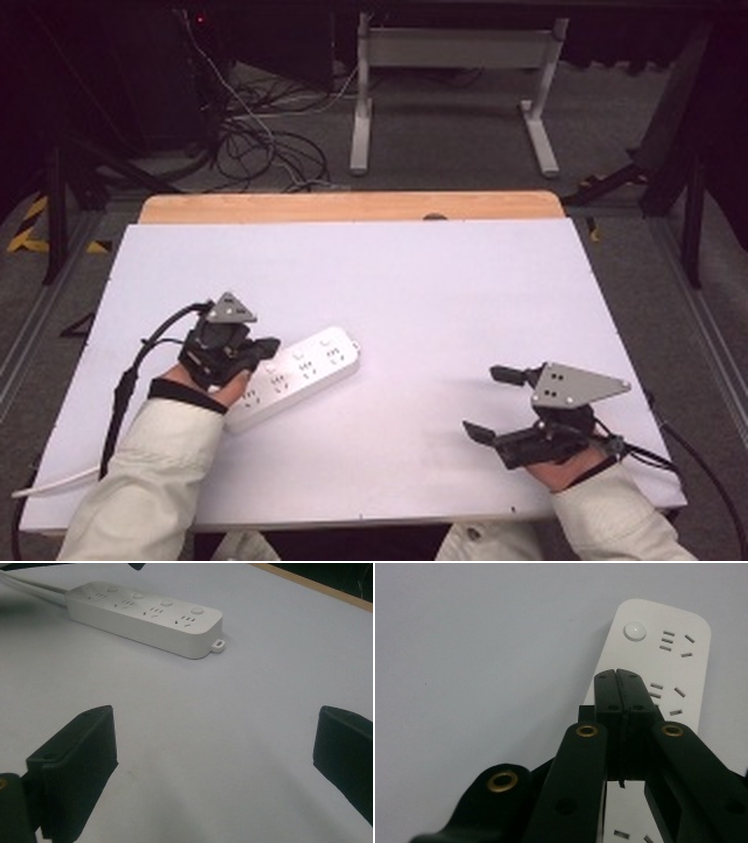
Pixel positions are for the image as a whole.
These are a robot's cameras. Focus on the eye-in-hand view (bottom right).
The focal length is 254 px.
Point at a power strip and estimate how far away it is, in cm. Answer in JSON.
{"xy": [676, 662], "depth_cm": 16.4}
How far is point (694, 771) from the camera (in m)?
0.060
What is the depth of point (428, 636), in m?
0.200
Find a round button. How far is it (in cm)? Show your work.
Position in the image: (634, 631)
Endpoints: (623, 631), (645, 631)
Apparent size = 645 - 623 = 22 px
Real size ≈ 1.5 cm
Depth = focal length * real size / apparent size = 254 * 1.5 / 22 = 17.3 cm
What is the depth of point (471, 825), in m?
0.049
